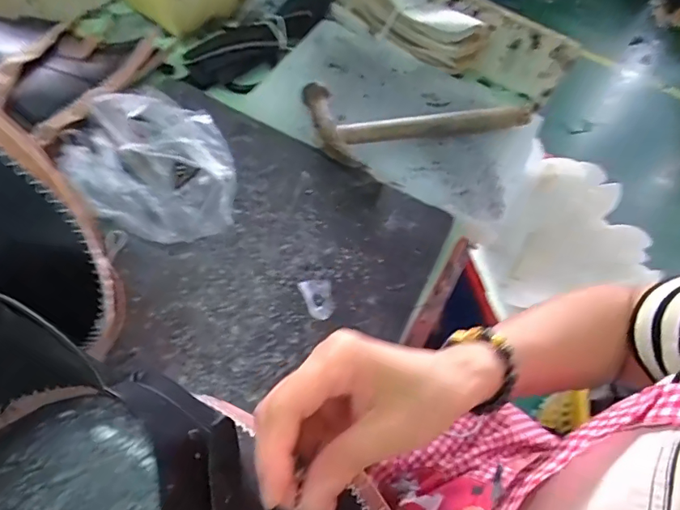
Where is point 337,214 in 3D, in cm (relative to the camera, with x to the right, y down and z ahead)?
(-0.3, -3.7, 43.7)

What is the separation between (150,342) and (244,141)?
21.8cm

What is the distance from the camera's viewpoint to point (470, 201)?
0.476 m

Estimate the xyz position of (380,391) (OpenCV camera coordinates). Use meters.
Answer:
(0.020, 0.067, 0.232)

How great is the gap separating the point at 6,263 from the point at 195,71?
1.150ft

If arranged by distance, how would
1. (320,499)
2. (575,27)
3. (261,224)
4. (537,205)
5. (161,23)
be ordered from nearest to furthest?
(320,499)
(261,224)
(161,23)
(537,205)
(575,27)

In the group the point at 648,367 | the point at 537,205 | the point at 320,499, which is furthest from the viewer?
the point at 537,205

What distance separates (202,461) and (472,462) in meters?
0.271

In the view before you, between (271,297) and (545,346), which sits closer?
(545,346)

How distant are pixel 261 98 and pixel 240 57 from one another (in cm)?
6.5

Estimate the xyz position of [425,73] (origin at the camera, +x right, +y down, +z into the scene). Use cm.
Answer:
(10.4, -22.0, 57.2)

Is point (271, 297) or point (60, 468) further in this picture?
point (271, 297)

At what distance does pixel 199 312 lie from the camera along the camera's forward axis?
0.370 meters

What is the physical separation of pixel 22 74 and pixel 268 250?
26.1 centimetres

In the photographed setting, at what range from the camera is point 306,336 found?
1.220ft

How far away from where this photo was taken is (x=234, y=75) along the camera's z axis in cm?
53.4

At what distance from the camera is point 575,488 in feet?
0.794

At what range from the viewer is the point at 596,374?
33.8cm

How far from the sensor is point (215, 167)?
1.306 feet

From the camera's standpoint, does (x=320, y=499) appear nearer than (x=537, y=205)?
Yes

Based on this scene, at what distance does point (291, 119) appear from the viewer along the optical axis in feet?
1.653

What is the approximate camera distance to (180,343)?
35.6cm

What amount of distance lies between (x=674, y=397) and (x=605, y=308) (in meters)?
0.113
